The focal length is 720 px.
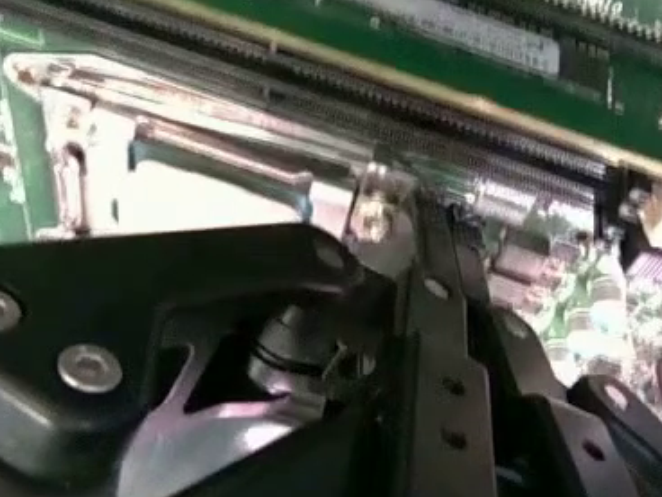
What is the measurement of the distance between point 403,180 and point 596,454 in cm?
7.8

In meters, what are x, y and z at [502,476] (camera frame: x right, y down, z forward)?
(0.023, 0.030, 0.091)

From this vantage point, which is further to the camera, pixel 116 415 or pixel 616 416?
pixel 616 416

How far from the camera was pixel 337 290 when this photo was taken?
0.107m

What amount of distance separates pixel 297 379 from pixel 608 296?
0.083 metres

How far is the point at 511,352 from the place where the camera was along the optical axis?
0.112 metres

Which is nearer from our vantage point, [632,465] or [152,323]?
[152,323]

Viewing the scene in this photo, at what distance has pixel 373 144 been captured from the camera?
149 mm

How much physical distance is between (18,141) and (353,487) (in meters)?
0.136

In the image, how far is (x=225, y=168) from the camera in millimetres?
159

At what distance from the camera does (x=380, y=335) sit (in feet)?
0.365

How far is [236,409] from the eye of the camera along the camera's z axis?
10.3 centimetres

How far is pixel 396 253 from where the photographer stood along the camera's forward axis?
0.134 meters

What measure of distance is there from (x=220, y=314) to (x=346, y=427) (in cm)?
2.3

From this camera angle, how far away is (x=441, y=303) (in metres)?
0.113

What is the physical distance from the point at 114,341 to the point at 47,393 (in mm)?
11

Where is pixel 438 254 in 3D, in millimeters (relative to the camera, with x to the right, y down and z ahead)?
(20, 1, 134)

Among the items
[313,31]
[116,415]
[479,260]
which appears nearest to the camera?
[116,415]

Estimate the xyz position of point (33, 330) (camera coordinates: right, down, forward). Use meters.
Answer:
(-0.030, 0.008, 0.074)

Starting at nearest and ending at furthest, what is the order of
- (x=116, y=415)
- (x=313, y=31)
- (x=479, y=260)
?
(x=116, y=415) < (x=313, y=31) < (x=479, y=260)

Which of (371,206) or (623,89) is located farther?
(371,206)

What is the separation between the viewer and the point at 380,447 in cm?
8.1

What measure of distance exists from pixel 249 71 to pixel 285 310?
0.057 meters
